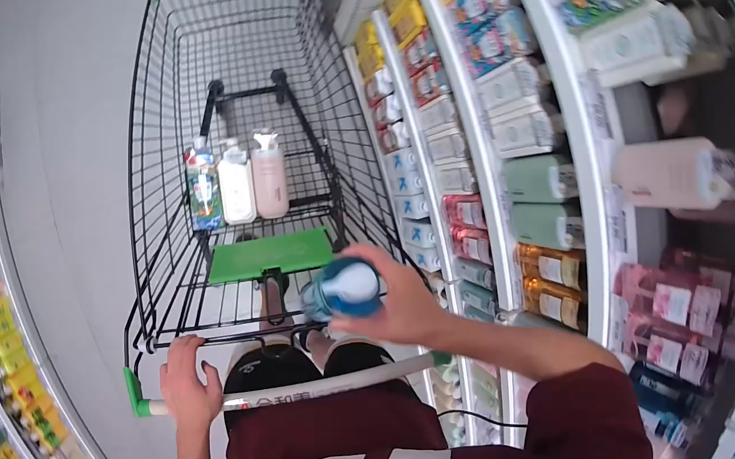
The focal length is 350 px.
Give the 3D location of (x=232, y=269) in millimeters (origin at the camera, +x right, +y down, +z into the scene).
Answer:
(-273, 84, 672)

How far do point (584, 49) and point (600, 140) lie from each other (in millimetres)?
135

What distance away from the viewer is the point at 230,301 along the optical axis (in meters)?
1.053

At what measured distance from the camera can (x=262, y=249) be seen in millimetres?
719

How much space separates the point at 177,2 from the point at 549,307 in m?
1.076

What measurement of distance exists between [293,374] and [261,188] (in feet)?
1.557

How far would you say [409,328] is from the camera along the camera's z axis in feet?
1.202

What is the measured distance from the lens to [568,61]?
395 millimetres

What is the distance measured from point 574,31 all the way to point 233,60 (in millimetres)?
829

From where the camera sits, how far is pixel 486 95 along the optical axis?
63.8cm

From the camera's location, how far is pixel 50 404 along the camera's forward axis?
0.947 m

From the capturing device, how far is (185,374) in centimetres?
41.1

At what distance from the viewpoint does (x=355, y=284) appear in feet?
1.110

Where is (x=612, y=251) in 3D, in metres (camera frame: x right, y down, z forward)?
(0.386, 0.039, 0.448)

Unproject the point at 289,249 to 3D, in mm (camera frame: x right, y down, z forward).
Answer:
(-161, 42, 711)

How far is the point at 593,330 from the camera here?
0.473 metres
